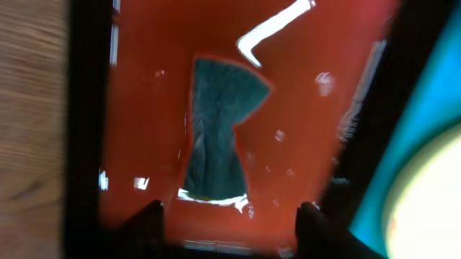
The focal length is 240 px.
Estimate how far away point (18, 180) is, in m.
0.17
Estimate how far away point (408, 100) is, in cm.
17.3
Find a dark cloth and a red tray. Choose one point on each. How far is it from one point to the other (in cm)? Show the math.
Dark cloth: pixel (217, 137), depth: about 14.8 cm
Red tray: pixel (302, 144), depth: about 17.3 cm
Gap across the image: about 6.2 cm
Depth gap = 17.3 - 14.8 = 2.5 cm
Straight-line distance = sqrt(gap across the image^2 + depth gap^2) = sqrt(6.2^2 + 2.5^2) = 6.7 cm
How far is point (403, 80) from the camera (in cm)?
16.7
